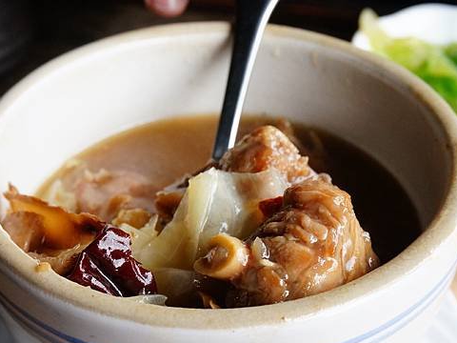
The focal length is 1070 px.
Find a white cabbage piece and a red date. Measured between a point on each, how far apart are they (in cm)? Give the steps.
White cabbage piece: at (208, 215), depth ~ 32.5 cm
Red date: at (112, 266), depth ~ 30.5 cm
Offset across the image ~ 3.1 cm
Depth offset = 32.5 - 30.5 = 2.0 cm
Total distance = sqrt(offset across the image**2 + depth offset**2) = sqrt(3.1**2 + 2.0**2) = 3.7 cm
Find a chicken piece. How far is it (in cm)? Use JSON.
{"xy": [300, 249], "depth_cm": 29.8}
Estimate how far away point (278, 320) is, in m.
0.278
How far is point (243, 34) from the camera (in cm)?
41.1
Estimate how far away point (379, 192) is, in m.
0.392
